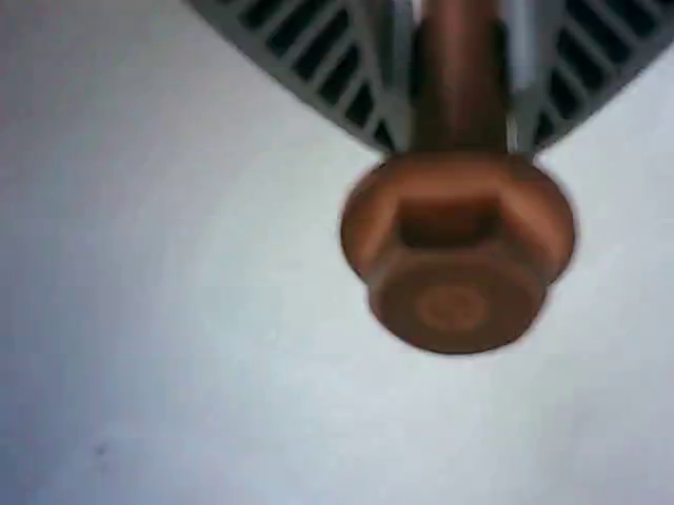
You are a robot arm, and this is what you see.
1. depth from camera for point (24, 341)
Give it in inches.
Along the camera's viewing axis, point (24, 341) is 8.9 inches out.
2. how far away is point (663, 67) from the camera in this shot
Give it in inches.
The distance from the camera to point (663, 67) is 6.3 inches.
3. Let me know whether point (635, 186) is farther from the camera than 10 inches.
no
